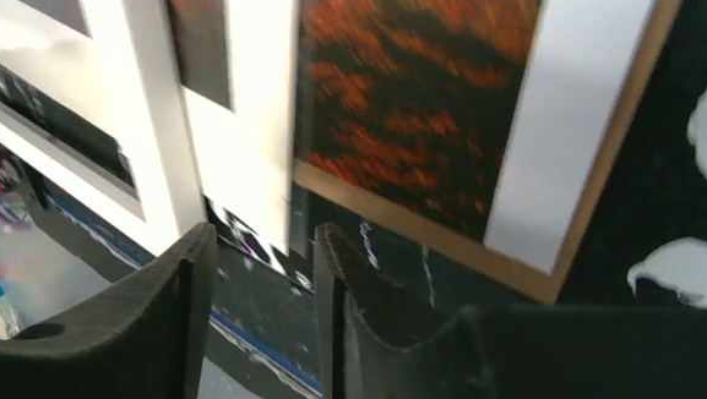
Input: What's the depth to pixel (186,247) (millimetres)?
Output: 118 millimetres.
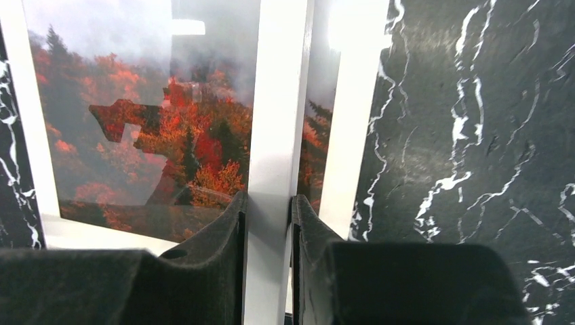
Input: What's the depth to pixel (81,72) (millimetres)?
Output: 239 millimetres.
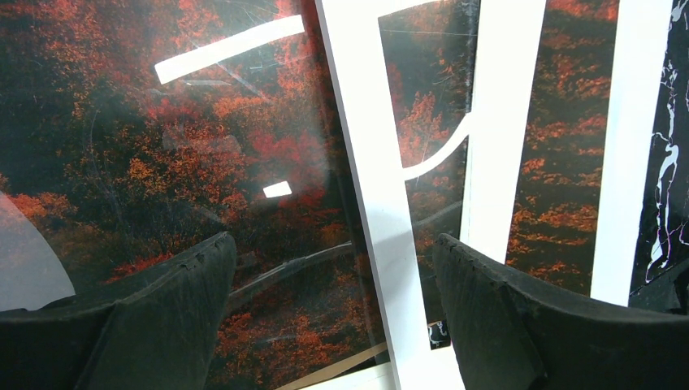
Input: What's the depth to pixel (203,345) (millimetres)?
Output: 116 millimetres.
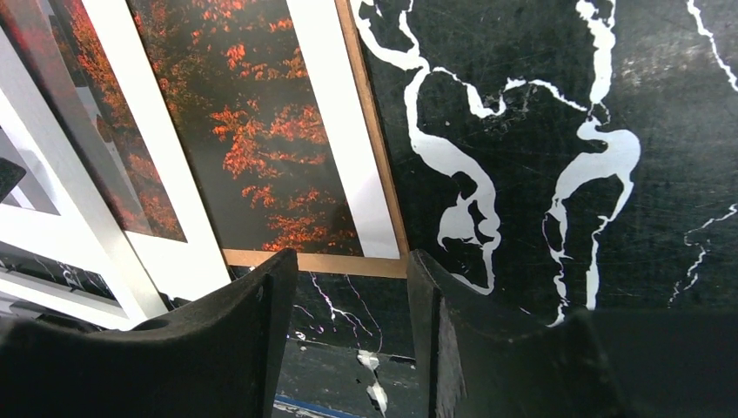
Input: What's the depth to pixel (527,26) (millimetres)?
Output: 96 millimetres.
